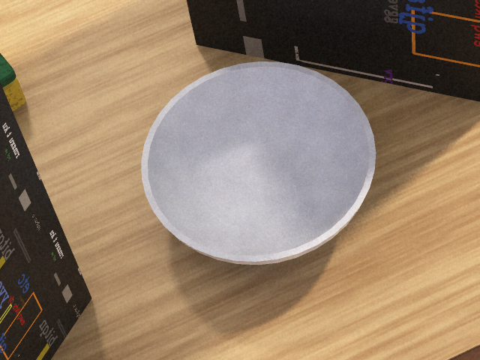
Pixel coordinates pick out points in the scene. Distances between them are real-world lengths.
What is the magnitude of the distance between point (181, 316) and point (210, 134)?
92mm

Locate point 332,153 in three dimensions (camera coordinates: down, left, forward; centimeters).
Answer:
(-1.2, -4.3, 71.3)

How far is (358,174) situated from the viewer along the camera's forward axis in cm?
69.4

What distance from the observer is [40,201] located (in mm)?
613

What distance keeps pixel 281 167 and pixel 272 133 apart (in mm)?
19

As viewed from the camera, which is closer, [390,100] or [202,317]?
[202,317]

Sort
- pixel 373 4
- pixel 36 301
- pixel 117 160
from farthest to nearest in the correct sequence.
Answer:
1. pixel 117 160
2. pixel 373 4
3. pixel 36 301

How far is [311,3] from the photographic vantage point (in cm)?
70.4

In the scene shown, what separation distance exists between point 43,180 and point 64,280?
3.34 inches

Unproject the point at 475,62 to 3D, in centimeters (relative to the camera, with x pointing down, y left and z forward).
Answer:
(-5.4, -10.9, 70.2)

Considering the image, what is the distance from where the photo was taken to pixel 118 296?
2.283 feet

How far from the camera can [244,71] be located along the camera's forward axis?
0.718 m

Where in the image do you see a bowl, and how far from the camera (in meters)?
[258,162], 0.720 meters

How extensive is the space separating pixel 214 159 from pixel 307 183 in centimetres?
4.7

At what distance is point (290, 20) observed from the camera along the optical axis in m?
0.721

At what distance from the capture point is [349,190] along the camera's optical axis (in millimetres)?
695

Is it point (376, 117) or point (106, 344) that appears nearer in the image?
point (106, 344)

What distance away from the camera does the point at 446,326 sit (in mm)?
670
